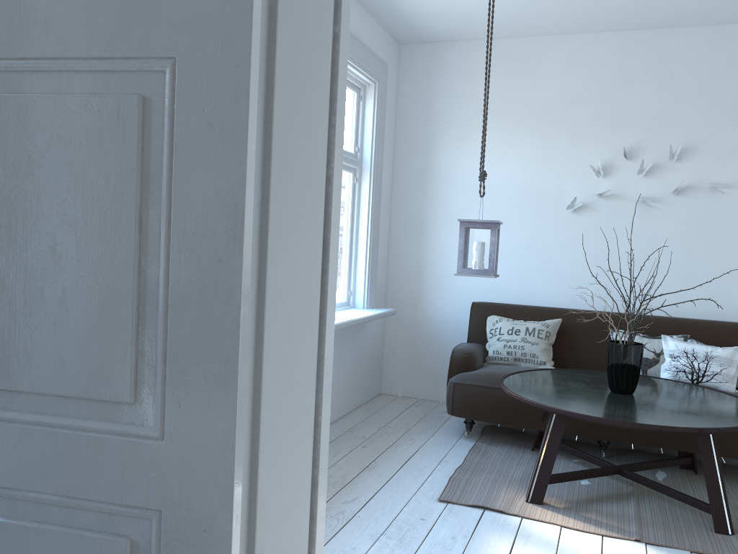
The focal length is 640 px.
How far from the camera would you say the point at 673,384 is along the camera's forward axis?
3.71m

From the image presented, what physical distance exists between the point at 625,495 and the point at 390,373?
2.28 m

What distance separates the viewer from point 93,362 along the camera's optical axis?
1.04m

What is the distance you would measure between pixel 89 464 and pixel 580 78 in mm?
4457

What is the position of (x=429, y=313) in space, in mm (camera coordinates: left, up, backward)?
(-485, -196, -5086)

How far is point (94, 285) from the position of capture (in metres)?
1.03

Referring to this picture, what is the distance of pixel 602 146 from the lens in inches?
180

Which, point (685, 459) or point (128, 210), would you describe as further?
point (685, 459)

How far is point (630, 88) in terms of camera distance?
14.8ft

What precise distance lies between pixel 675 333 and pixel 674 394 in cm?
94

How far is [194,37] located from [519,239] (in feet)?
13.4

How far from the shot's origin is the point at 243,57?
963 millimetres

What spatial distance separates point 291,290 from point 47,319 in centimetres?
40

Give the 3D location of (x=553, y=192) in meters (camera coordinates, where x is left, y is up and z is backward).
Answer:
(-1.36, 0.71, -4.71)

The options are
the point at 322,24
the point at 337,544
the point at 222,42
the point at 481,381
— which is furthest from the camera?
the point at 481,381

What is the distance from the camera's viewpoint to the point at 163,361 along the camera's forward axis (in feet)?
3.34

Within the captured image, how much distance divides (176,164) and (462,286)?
4126mm

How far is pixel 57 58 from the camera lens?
40.5 inches

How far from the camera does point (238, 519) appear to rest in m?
1.03

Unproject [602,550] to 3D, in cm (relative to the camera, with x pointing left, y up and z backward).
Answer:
(-98, -109, -267)

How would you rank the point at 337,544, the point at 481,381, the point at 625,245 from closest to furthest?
the point at 337,544
the point at 481,381
the point at 625,245

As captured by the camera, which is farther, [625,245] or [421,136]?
[421,136]
